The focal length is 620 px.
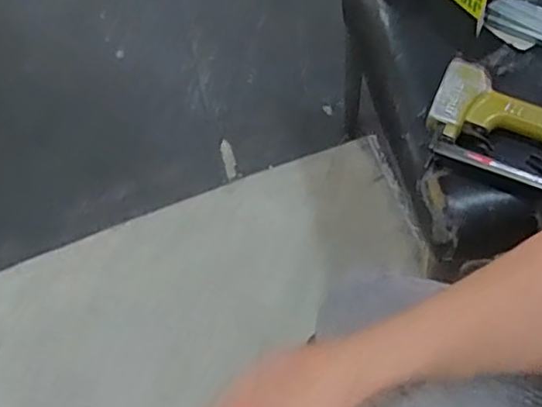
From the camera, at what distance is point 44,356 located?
3.696 feet

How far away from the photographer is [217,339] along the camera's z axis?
1.048m

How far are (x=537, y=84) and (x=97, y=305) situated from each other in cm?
78.7

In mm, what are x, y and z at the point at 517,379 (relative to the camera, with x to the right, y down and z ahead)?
(183, 130, 449)

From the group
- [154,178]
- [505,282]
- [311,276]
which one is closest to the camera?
[505,282]

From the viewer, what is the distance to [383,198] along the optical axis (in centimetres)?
116.7

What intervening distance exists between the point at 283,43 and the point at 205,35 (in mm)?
177

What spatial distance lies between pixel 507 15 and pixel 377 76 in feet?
0.605

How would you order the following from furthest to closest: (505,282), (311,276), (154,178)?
(154,178) → (311,276) → (505,282)

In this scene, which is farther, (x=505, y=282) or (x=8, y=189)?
(x=8, y=189)

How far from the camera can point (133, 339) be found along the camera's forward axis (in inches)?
42.50

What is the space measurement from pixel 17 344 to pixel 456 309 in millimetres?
911

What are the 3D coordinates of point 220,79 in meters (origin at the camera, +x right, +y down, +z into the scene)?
(-0.101, -0.270, 1.368)

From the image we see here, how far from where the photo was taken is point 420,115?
69.6cm

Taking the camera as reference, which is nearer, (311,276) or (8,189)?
(311,276)

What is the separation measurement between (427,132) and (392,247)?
46.9 centimetres

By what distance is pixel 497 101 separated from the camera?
0.641 m

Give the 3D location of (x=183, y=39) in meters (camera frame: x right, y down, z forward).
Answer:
(-0.186, -0.369, 1.419)

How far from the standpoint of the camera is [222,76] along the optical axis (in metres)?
1.371

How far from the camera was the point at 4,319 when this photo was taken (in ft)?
3.900

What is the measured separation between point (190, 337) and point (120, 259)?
0.613 feet

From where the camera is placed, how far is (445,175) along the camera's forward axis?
2.110ft
